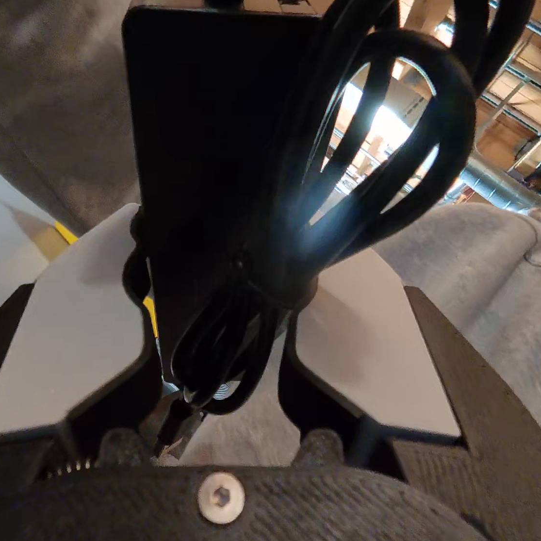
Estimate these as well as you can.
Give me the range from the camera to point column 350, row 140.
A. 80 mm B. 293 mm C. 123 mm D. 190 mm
A

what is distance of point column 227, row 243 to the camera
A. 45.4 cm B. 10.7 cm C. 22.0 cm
B

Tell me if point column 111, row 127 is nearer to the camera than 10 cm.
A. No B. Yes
A

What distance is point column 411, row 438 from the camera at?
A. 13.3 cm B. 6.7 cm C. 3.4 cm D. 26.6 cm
B

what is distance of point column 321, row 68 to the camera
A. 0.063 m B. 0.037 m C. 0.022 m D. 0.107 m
A

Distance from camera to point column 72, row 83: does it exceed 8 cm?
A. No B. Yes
B

